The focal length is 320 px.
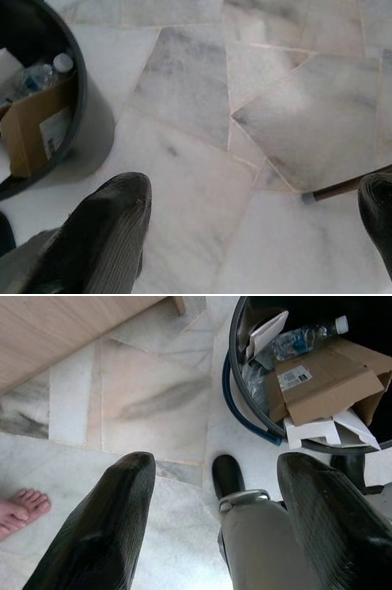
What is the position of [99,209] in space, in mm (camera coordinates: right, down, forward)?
(-21, 14, 71)

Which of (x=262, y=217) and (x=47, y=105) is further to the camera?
(x=262, y=217)

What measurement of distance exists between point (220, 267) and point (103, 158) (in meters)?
0.33

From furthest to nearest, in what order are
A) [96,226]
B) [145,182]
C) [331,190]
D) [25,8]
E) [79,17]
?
[79,17]
[331,190]
[25,8]
[145,182]
[96,226]

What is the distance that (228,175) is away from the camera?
675mm

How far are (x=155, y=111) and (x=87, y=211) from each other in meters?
0.63

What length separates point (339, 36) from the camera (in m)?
0.72

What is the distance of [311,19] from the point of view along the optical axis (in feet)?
2.35

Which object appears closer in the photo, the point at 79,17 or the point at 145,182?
the point at 145,182

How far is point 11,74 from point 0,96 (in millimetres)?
49

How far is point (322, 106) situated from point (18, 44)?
59.2 cm

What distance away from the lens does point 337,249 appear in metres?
0.66

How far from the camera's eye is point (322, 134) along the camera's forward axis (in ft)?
2.26

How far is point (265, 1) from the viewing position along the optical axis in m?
0.72

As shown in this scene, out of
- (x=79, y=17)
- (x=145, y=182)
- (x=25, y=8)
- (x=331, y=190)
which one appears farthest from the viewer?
(x=79, y=17)

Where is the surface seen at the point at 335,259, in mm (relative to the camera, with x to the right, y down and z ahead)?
(295, 236, 656)

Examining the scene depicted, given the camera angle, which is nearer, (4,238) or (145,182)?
(145,182)

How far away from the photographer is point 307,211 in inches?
26.29

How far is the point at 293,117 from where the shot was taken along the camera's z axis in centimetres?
69.3

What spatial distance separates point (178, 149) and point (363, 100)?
16.67 inches

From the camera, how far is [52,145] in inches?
20.06

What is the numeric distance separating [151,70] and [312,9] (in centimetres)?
38.7

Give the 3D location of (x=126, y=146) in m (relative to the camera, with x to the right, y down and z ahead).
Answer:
(-0.145, -0.001, 0.678)
